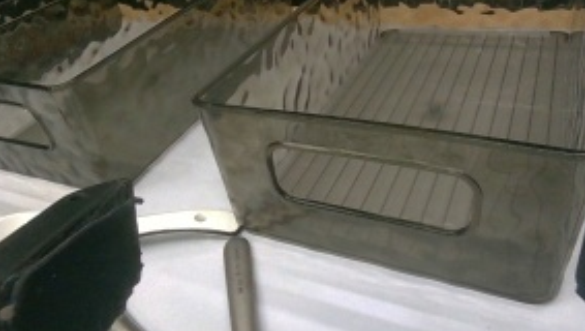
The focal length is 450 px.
sensor-to-point (220, 168) distance ... 0.209 metres
sensor-to-point (156, 199) distance ... 0.272 metres
sensor-to-point (397, 247) distance ... 0.188 metres
sensor-to-point (383, 251) distance ... 0.193 metres
